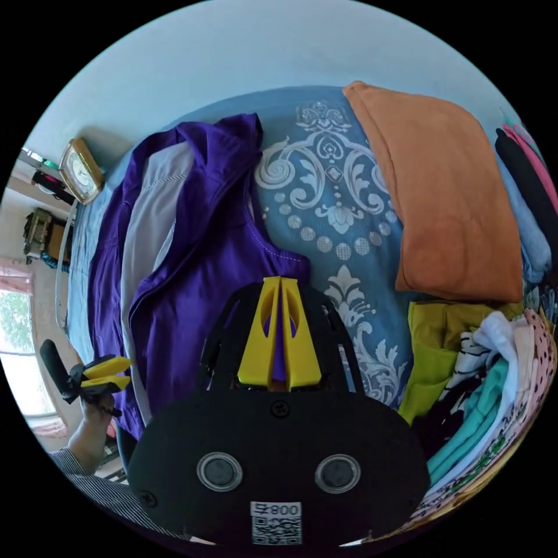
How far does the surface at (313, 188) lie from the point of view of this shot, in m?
Somewhere near 0.219 m.
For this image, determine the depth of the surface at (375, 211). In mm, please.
199 mm, roughly.
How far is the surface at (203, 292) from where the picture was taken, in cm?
The depth is 22.9 cm.
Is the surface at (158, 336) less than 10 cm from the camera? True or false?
False
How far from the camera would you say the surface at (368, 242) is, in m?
Roughly 0.196 m from the viewpoint.
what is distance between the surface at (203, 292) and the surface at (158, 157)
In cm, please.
That's roughly 36.9 cm.
